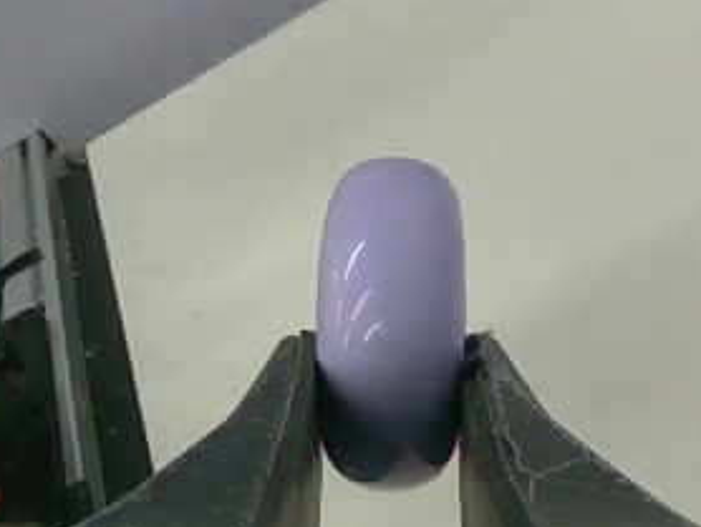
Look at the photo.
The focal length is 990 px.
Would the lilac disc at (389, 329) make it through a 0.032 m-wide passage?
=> Yes
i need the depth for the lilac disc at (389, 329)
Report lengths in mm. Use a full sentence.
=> The lilac disc at (389, 329) is at a depth of 127 mm.
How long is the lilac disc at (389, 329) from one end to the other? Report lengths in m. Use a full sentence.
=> In the real world, the longest dimension of the lilac disc at (389, 329) is about 0.046 m.
